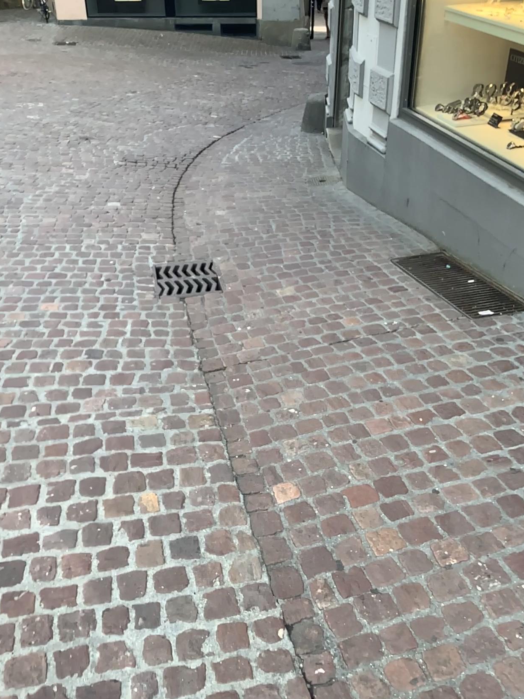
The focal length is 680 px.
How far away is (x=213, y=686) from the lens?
1.69m

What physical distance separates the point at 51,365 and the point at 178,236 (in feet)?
5.96

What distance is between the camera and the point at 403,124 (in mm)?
4447

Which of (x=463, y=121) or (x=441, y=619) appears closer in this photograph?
(x=441, y=619)

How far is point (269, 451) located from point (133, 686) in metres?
1.01

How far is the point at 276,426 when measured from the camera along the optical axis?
265 cm

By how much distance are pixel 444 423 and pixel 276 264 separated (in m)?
1.85

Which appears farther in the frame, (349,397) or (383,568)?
(349,397)

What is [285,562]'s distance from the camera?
2.04 metres

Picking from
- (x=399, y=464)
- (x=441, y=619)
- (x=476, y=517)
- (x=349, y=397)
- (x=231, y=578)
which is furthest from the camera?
(x=349, y=397)

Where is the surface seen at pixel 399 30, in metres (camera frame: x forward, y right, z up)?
(4.27, 0.88, 2.03)

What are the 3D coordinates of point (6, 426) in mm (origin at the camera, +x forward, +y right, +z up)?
(2607, -981, -295)

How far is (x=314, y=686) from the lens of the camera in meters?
1.70

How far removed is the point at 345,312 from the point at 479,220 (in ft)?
3.12

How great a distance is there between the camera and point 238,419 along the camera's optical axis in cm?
270

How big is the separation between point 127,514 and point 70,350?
1.20m

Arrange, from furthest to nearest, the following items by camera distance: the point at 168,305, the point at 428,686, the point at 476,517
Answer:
the point at 168,305 → the point at 476,517 → the point at 428,686

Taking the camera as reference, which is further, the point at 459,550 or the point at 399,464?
the point at 399,464

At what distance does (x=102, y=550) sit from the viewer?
2.05m

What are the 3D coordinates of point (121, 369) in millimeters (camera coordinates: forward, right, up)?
(3033, -630, -88)

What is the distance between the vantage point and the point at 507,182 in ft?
11.8

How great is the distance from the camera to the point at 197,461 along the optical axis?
8.10 ft

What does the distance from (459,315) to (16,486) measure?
2.24m
